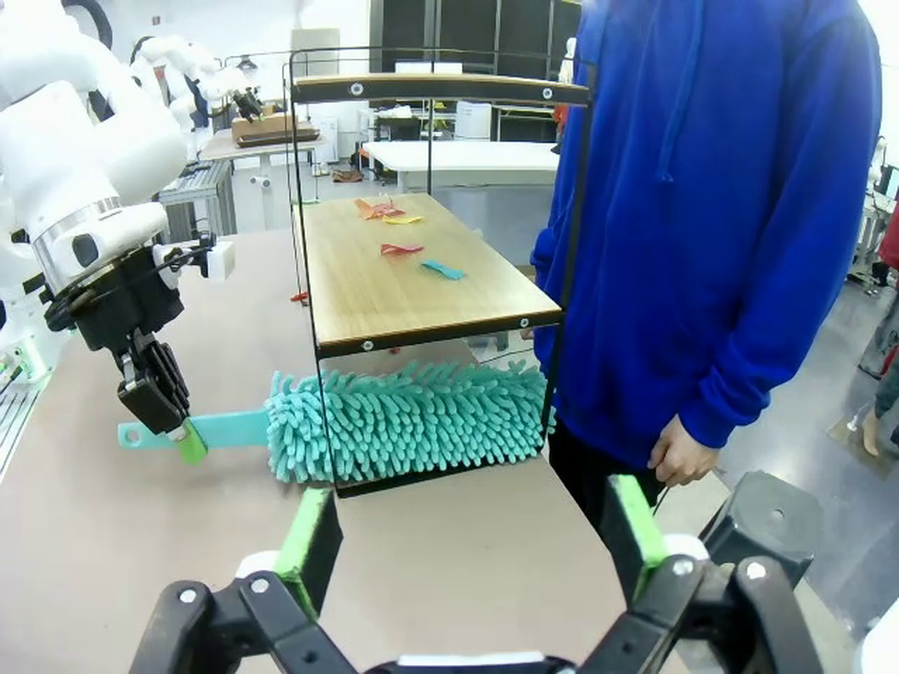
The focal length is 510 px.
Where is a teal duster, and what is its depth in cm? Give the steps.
Pixel: (406, 419)
Edge pixels: (329, 374), (337, 480)
Size in the image = √((337 - 329)² + (480 - 374)²) = 106 px
Actual size ≈ 9.8 cm
Depth = focal length · actual size / size in the image = 510 · 9.8 / 106 = 47.2 cm
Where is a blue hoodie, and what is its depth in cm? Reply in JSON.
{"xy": [701, 211], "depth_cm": 41.3}
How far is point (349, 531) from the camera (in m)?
0.41
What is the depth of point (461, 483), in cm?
46.2
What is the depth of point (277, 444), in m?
0.42
